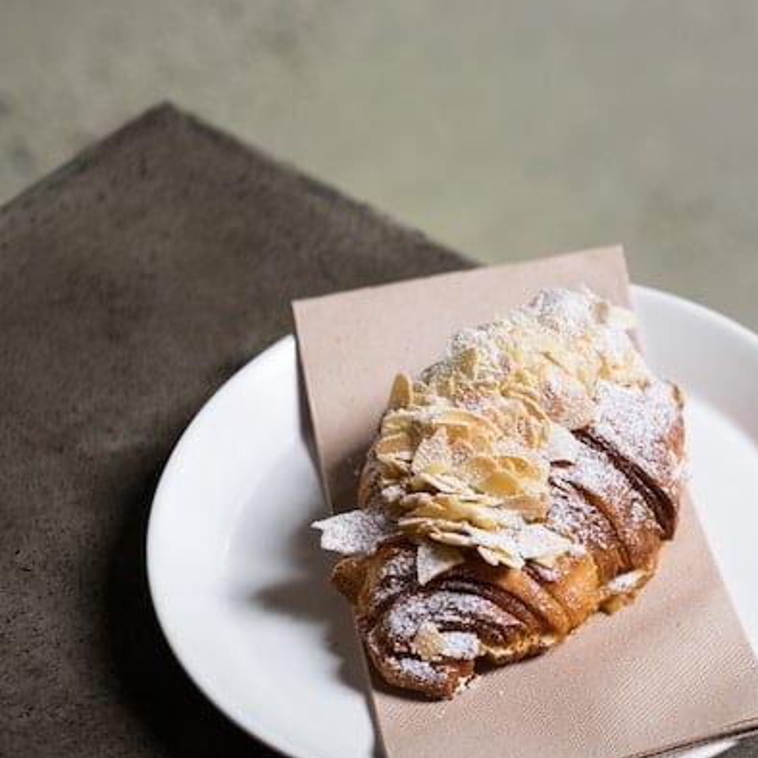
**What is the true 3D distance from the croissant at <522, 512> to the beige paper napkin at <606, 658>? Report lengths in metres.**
0.047 m.

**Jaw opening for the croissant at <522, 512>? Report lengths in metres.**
0.083 m.

